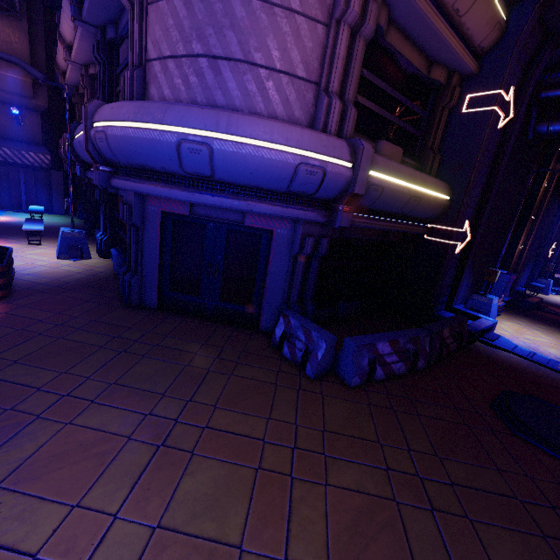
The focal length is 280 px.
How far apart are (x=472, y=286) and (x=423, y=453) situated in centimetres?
1132

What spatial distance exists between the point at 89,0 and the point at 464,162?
11.6 meters

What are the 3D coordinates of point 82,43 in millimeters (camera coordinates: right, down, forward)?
(-7372, -8843, 10461)

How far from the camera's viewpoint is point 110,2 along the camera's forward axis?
762 cm

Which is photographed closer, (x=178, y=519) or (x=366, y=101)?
(x=178, y=519)

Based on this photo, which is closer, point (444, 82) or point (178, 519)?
point (178, 519)

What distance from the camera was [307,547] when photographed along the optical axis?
2883mm

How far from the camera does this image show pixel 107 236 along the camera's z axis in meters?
11.0

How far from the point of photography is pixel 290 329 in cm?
631

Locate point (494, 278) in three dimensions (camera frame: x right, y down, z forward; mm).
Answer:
(8163, -50, 10641)

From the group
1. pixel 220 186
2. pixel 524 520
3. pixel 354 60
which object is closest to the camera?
pixel 524 520

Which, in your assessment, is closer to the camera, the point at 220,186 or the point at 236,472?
the point at 236,472

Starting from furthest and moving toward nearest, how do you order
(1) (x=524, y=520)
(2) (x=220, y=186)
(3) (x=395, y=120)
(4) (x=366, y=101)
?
(3) (x=395, y=120) → (4) (x=366, y=101) → (2) (x=220, y=186) → (1) (x=524, y=520)

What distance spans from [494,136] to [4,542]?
13.4m

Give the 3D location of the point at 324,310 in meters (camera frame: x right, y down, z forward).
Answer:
(1.31, 0.90, 8.33)

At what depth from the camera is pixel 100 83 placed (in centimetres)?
993

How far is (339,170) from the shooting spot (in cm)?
546

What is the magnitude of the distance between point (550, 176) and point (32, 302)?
2271 cm

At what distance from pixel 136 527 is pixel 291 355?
12.5ft

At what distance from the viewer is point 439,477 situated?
394 cm

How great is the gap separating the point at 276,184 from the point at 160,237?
349 cm

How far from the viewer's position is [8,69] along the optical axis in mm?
15484

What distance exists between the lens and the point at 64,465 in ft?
10.7
